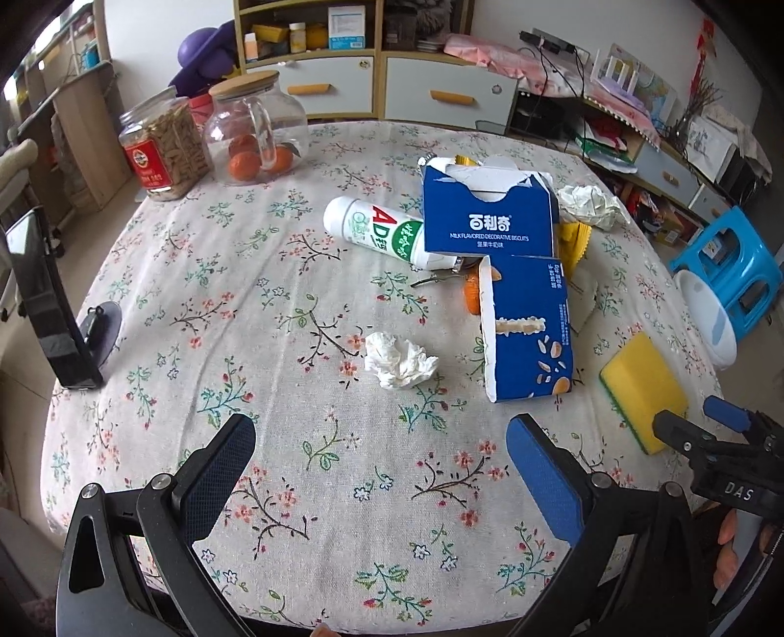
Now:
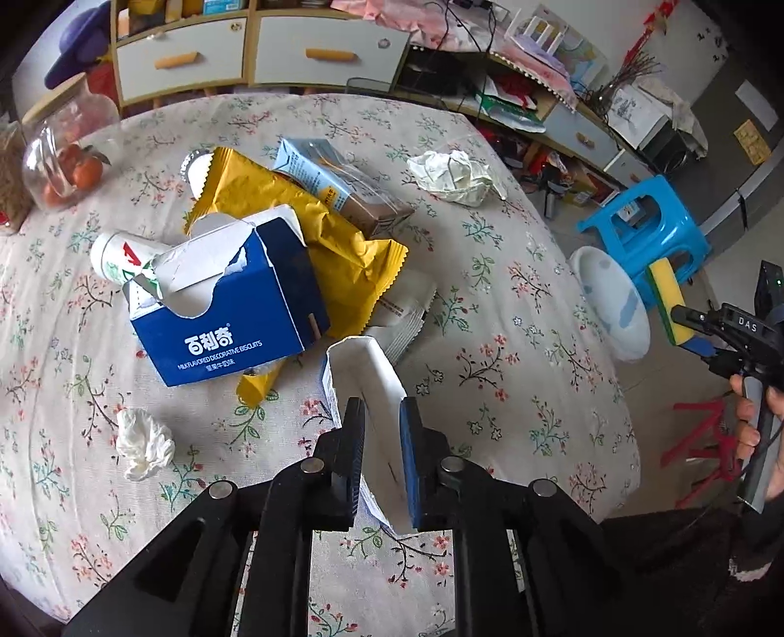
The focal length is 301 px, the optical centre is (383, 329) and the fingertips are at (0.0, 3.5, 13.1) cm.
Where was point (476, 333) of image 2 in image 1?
[623, 318]
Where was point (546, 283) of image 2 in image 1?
[661, 292]
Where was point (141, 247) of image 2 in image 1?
[392, 212]
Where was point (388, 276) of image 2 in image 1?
[579, 249]
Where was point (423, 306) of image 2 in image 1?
[593, 291]
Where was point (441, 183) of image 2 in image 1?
[586, 210]
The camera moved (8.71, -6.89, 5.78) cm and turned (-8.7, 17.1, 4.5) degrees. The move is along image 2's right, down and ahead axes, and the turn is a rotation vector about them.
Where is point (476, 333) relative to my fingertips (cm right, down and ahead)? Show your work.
Match in image 1: (623, 318)
Lens distortion: too large to triangulate
Depth ~ 22.5 cm
Right of the camera ~ 7.2 cm
Down from the camera ~ 0.3 cm
Offset = (right, down, depth) - fingertips = (7.2, 0.3, 22.5) - (0.0, 3.5, 13.1) = (7.2, -3.2, 9.4) cm
If I closed now, would that point be between the fingertips? no
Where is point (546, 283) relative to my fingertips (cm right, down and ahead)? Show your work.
Match in image 1: (661, 292)
Lens distortion: too large to triangulate
Depth ~ 27.6 cm
Right of the camera ~ 16.9 cm
Down from the camera ~ -4.8 cm
Offset = (right, down, depth) - fingertips = (16.9, -4.8, 27.6) - (0.0, 3.5, 13.1) = (16.9, -8.3, 14.5) cm
If I closed now, would that point be between the fingertips? no
